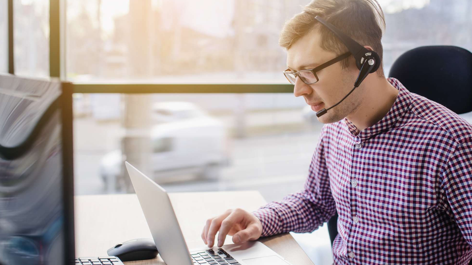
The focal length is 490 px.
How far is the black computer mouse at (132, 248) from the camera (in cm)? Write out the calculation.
Opposite edges: (107, 253), (156, 248)
Actual size ≈ 10.6 cm
Apparent size = √((156 − 107)² + (253 − 248)²) = 49 px
Depth = focal length × actual size / apparent size = 490 × 10.6 / 49 = 106.0 cm
